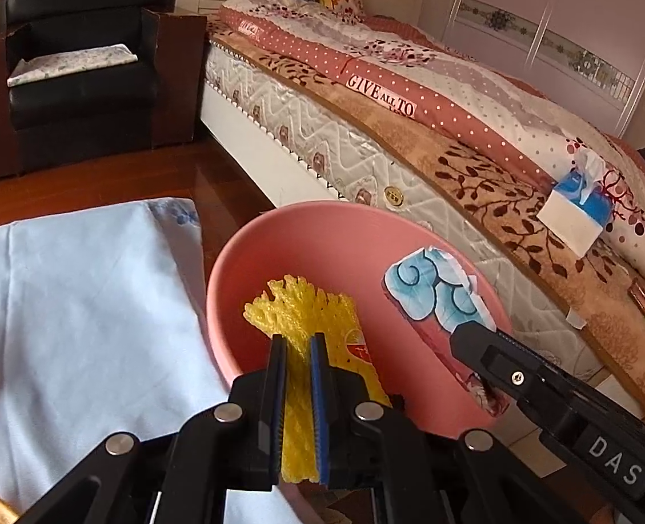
**Question:** How far does the black leather-look armchair at (87, 98) lie from the point of view of this shot? (Unit: millimeters) No need to be exact.
**Answer:** I'd say 897mm.

**Question:** Quick one: depth of the reddish wooden floor at (216, 178)? (Unit: millimeters) No need to be exact.
**Answer:** Approximately 1206mm.

**Question:** The smooth pink plastic bin at (244, 280) — depth? (Unit: millimeters) No need to be exact.
**Answer:** I'd estimate 246mm.

**Question:** Seen from the camera, which is farther off, pixel (220, 140) or pixel (425, 34)?
**Answer:** The farther one is pixel (425, 34).

**Question:** From the camera, how far is pixel (99, 302)? (Unit: millimeters) No need to be exact.
**Answer:** Pixel (99, 302) sits about 208mm away.

**Question:** Figure out whether pixel (315, 126) or pixel (285, 228) is nearer the camera.
**Answer:** Pixel (285, 228) is nearer.

**Question:** Are the camera and pixel (443, 248) more than 520mm apart?
**Answer:** No

**Question:** Estimate how far from the lens pixel (328, 179) is. (Unit: millimeters) No need to be exact.
**Answer:** Roughly 779mm.

